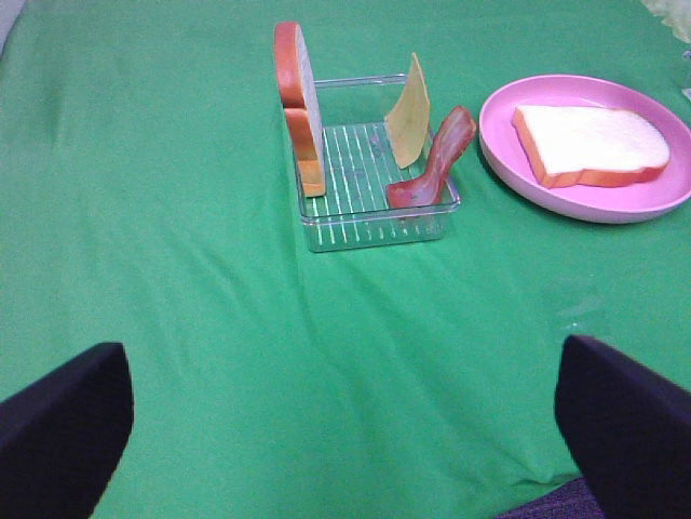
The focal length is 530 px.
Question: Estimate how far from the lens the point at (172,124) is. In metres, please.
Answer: 0.574m

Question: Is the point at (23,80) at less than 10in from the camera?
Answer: nope

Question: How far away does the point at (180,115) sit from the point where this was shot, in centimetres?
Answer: 58.5cm

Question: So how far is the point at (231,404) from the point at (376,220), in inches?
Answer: 7.3in

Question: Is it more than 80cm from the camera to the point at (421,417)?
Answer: nope

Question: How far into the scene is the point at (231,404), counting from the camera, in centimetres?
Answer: 37.5cm

